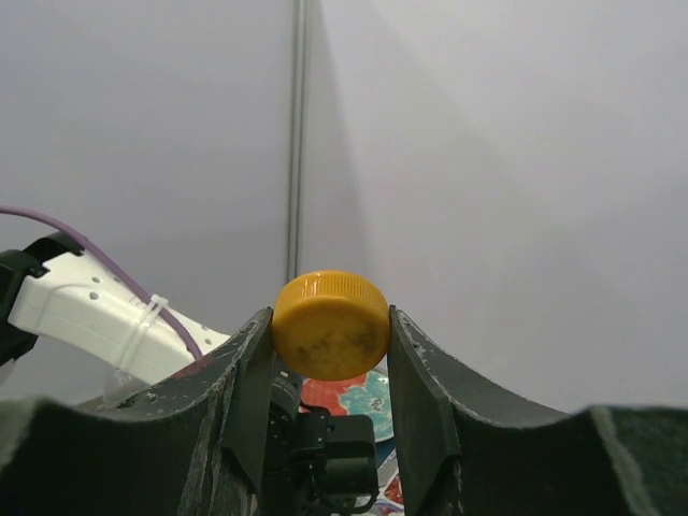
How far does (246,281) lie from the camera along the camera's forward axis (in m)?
1.054

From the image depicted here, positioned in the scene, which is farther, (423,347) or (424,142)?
(424,142)

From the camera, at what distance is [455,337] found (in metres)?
0.834

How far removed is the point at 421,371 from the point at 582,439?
0.195ft

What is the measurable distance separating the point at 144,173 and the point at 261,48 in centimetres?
37.2

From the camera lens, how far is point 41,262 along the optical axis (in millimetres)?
337

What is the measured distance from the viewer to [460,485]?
57mm

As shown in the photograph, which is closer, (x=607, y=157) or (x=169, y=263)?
(x=607, y=157)

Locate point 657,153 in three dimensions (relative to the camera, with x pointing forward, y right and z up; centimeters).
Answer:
(56.1, 42.2, 14.6)

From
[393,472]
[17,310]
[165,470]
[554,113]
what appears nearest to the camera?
[165,470]

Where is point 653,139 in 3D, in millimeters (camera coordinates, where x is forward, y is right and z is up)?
(562, 418, 165)

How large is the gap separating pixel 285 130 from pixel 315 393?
61.0 cm

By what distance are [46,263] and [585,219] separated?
2.236 ft

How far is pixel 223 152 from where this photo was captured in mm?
915

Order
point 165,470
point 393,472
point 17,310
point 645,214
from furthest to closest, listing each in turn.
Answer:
point 645,214 → point 17,310 → point 393,472 → point 165,470

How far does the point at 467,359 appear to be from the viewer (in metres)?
0.824

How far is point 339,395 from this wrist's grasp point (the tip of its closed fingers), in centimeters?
72.0

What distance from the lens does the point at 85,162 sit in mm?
735

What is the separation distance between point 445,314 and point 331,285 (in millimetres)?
748

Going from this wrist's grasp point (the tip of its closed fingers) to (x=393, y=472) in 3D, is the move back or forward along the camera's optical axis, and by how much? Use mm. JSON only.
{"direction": "back", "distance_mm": 50}

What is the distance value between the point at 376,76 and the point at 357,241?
0.354 meters

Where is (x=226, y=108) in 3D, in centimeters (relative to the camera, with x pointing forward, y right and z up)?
(89.1, -25.0, 32.6)

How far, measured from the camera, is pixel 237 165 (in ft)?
3.107

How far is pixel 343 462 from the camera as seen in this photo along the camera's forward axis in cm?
38.2

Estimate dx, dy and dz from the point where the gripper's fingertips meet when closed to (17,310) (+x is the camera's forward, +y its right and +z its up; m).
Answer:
(0.173, -0.249, -0.017)

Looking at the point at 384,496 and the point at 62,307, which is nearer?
the point at 62,307

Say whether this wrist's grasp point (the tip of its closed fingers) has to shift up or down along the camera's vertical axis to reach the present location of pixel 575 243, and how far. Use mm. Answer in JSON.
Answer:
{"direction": "up", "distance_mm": 48}
